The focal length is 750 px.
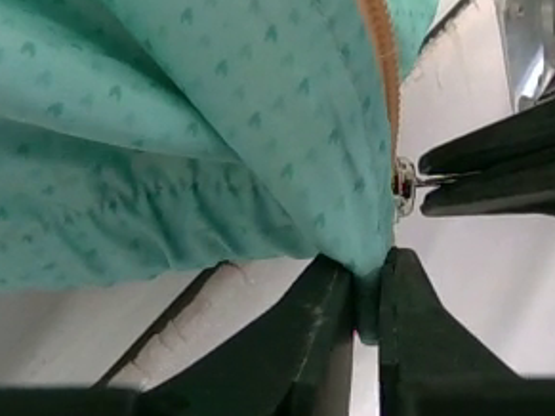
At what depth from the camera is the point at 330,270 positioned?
0.128 metres

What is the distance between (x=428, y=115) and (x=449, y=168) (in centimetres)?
20.0

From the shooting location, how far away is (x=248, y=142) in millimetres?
124

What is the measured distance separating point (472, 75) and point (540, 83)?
0.090 m

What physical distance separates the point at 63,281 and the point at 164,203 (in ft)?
0.090

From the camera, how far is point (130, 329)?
22.7 cm

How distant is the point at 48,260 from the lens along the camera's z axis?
0.158 meters

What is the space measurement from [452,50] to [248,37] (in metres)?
0.255

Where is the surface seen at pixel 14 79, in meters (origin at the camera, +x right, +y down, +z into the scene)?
(-0.040, -0.020, 0.121)

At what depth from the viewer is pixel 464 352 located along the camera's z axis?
0.289 feet

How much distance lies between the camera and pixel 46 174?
0.149 meters

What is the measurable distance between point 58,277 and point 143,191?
0.026m

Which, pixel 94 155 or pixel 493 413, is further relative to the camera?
pixel 94 155

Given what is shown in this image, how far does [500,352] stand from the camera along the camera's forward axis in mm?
471

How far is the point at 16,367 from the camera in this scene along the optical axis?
0.198 meters

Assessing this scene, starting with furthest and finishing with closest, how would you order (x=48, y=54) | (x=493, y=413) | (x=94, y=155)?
(x=94, y=155), (x=48, y=54), (x=493, y=413)

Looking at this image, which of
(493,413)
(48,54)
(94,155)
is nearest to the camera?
(493,413)

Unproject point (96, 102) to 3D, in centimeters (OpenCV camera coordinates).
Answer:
(-2.9, -1.7, 12.5)

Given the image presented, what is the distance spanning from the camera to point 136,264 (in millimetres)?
160

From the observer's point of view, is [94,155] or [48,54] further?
[94,155]

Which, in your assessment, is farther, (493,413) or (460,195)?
(460,195)

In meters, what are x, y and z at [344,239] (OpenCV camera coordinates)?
(0.012, 0.005, 0.127)
